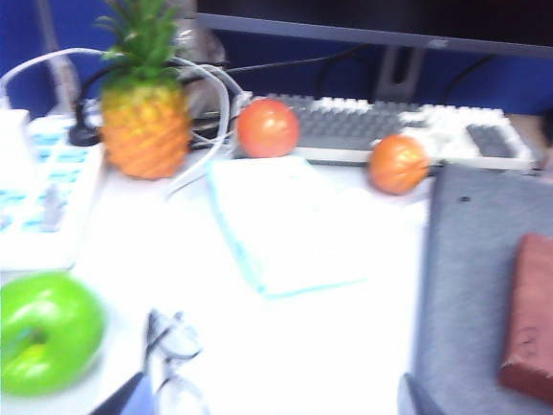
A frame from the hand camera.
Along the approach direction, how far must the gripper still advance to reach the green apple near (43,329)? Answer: 14.2 cm along the approach axis.
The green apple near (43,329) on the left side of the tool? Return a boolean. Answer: True
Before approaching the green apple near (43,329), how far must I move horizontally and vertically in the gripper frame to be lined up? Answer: Move 16.8 cm left and 12.8 cm down.
